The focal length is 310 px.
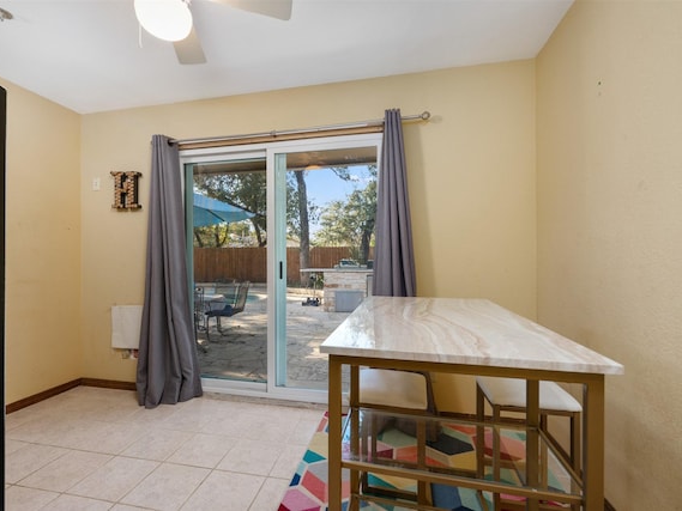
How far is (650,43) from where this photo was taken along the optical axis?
1.19 meters

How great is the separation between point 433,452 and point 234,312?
1.84 metres

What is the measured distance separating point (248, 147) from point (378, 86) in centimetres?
113

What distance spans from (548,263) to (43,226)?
3843 mm

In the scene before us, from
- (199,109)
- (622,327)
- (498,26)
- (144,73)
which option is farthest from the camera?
(199,109)

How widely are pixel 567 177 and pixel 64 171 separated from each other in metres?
3.84

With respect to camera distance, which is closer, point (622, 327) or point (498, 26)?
point (622, 327)

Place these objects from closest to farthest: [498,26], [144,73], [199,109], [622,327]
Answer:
[622,327] → [498,26] → [144,73] → [199,109]

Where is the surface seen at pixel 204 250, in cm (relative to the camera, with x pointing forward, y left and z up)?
(268, 123, 4)

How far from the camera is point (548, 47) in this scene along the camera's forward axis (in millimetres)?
1973

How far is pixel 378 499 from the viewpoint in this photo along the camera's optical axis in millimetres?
1134

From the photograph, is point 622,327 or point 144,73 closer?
point 622,327

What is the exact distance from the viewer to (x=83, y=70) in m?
2.11

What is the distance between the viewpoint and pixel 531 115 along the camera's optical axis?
2158 mm

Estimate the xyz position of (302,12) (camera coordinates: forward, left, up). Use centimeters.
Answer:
(167, 22, 134)

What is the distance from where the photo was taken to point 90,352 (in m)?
2.72

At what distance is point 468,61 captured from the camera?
7.13ft

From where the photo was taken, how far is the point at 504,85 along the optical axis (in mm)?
2182

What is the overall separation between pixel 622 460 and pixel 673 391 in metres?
0.45

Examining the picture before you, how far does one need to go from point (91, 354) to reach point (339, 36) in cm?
334

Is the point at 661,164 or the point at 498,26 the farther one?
the point at 498,26

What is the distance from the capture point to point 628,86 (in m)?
1.30

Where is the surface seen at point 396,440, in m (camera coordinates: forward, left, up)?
(1.90, -0.33, -1.14)
